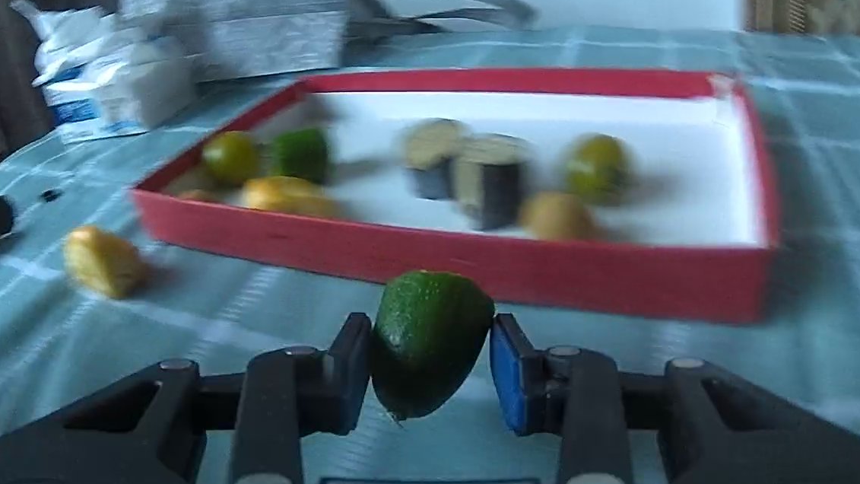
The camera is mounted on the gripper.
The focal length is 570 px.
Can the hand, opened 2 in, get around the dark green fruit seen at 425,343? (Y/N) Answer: Y
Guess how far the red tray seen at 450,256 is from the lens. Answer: Depth: 8.4 in.
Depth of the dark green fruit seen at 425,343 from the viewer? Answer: 4.7 in or so.
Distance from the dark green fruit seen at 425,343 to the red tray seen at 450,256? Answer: ~3.7 in
